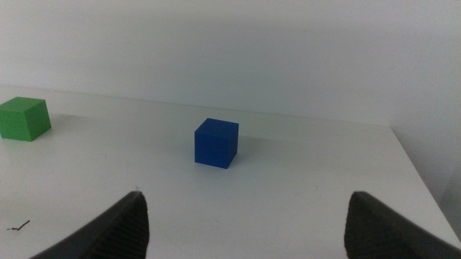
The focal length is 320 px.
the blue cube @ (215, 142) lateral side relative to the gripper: Left.
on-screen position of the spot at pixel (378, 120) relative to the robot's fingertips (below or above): Above.
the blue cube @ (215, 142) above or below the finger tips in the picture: Above.
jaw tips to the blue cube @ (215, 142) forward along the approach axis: 31.4 cm.
